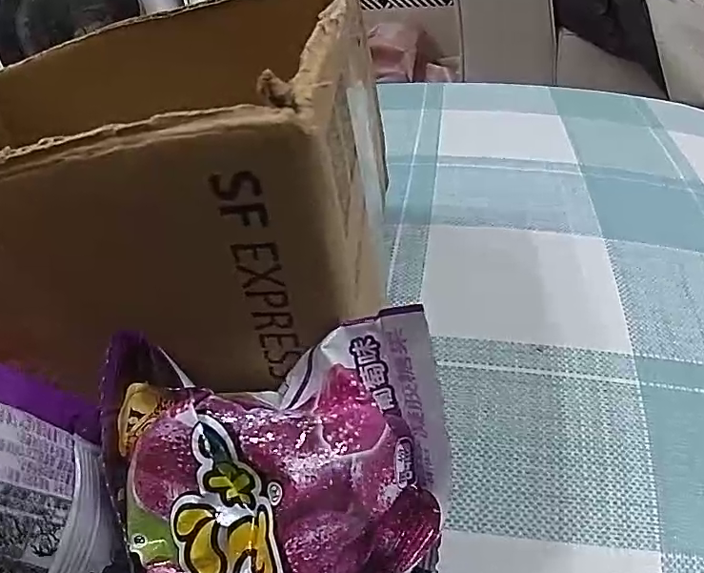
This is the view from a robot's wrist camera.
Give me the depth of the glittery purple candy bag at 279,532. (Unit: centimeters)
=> roughly 9.4 cm
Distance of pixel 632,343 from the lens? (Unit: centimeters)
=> roughly 18.5 cm
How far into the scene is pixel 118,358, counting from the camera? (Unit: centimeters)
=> roughly 11.3 cm
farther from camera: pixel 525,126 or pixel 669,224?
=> pixel 525,126
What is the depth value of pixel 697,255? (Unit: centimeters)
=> roughly 22.6 cm
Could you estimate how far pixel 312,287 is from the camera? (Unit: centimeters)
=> roughly 11.1 cm
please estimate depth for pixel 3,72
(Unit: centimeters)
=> roughly 24.3 cm
